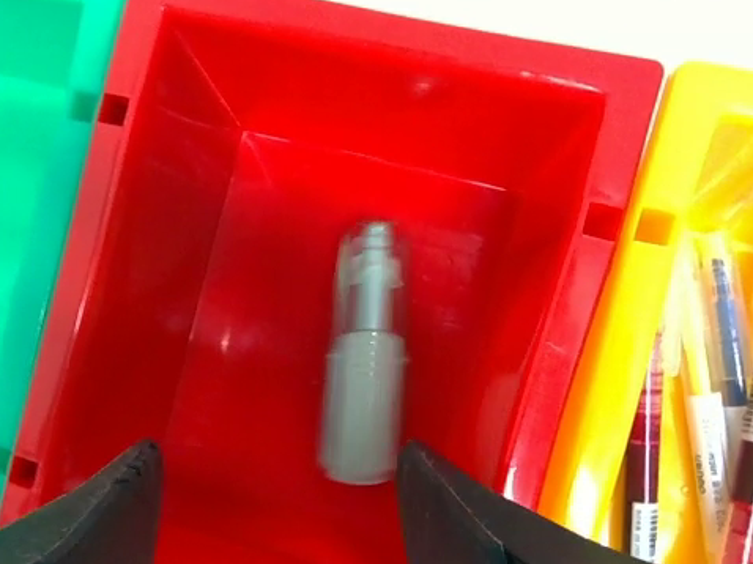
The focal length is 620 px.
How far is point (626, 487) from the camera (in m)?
0.18
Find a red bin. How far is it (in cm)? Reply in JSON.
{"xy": [271, 118], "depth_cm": 19.3}
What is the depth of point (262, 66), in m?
0.16
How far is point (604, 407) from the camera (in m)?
0.12
